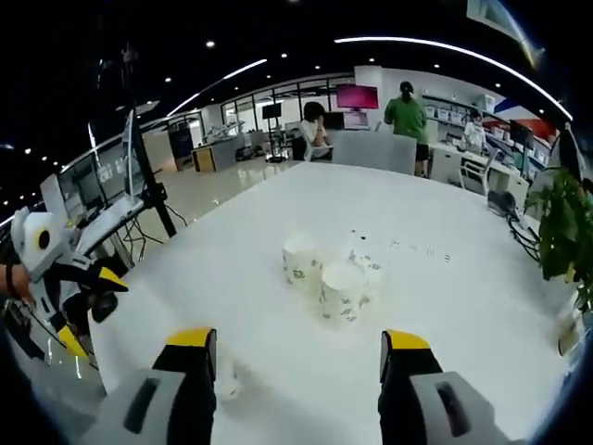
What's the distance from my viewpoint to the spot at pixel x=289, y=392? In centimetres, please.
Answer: 18.1 cm
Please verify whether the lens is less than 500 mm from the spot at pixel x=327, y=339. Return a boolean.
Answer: True
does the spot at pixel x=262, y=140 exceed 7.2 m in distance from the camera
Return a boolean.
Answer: False
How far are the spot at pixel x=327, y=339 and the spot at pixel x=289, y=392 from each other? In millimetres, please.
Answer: 91 mm
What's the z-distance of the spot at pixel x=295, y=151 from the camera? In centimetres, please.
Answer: 381.2 cm
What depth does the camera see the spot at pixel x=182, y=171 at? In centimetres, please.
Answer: 488.4 cm
